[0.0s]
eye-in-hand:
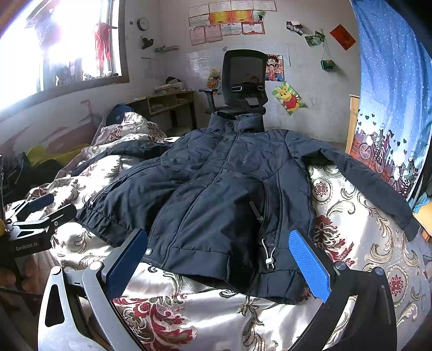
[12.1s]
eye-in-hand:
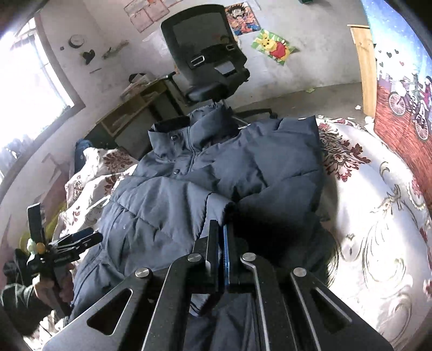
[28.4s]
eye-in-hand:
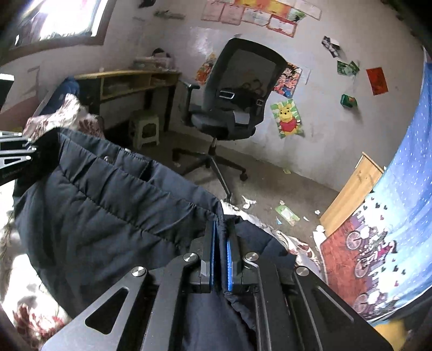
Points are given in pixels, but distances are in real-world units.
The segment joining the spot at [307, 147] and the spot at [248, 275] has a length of 197.8 cm.
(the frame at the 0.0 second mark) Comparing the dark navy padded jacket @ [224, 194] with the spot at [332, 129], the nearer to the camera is the dark navy padded jacket @ [224, 194].
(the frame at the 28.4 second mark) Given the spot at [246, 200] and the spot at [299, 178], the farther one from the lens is the spot at [299, 178].
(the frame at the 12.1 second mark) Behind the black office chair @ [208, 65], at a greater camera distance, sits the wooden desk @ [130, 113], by 37.4 cm.
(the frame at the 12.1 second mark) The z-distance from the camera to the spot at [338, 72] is 118.9 cm.
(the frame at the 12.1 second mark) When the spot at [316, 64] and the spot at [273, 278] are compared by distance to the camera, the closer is the spot at [273, 278].
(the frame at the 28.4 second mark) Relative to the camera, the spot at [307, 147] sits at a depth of 170.7 cm.
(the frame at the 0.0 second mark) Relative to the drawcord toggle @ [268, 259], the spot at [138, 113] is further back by 82.4 cm.
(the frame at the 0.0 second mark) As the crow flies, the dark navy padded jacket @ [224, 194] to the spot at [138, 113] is 108.3 cm.
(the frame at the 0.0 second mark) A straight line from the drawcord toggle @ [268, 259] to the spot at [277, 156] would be 33.5 cm long.
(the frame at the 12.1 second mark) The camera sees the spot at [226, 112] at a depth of 35.8 cm.
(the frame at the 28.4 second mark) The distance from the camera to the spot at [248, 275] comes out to 7.1 cm.
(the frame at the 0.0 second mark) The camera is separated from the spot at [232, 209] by 27.2 cm.
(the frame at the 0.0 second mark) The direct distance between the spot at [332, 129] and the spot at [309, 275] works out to 248.3 cm.
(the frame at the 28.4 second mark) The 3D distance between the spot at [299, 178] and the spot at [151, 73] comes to 191.0 cm.
